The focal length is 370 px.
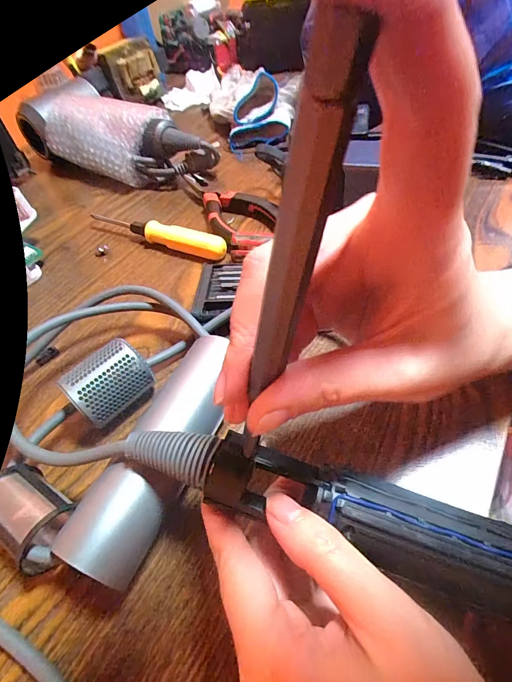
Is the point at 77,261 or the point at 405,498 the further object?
the point at 77,261

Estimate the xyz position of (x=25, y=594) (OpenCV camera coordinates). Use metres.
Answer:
(-0.110, 0.122, 0.175)

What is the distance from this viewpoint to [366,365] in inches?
4.46

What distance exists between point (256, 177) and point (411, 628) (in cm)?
40.6

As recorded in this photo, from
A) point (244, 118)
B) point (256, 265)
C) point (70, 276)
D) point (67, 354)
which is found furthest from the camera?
point (244, 118)

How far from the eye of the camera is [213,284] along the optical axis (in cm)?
28.7

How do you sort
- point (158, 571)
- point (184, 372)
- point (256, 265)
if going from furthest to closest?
point (184, 372)
point (158, 571)
point (256, 265)

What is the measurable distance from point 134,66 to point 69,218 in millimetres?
309

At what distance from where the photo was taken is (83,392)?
0.205 meters

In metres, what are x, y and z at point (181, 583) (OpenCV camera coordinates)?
(-0.035, 0.113, 0.171)

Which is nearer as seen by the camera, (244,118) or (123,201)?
(123,201)

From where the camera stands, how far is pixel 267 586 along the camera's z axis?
12.3 centimetres

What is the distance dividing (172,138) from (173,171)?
31 millimetres

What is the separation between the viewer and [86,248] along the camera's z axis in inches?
14.13

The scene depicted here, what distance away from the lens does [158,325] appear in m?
0.280

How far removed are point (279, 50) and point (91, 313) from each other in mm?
722

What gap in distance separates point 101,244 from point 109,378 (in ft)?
0.642

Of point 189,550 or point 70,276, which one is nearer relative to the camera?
point 189,550

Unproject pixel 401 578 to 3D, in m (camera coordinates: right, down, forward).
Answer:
(0.054, 0.088, 0.136)

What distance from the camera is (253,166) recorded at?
1.399 ft

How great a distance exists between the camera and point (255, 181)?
1.333 feet

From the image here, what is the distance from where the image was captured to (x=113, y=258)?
13.45 inches

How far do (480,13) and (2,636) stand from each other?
51.5 centimetres
